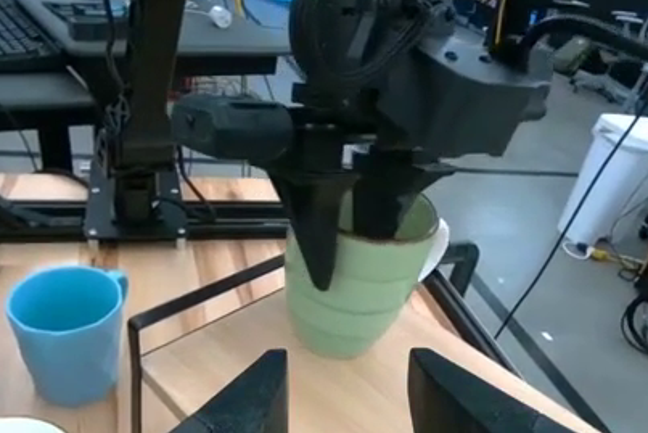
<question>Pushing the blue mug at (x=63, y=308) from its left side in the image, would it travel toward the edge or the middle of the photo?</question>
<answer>the middle</answer>
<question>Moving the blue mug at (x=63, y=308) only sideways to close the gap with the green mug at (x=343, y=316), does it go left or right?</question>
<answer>right</answer>
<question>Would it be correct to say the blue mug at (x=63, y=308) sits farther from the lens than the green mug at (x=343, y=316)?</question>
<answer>yes</answer>
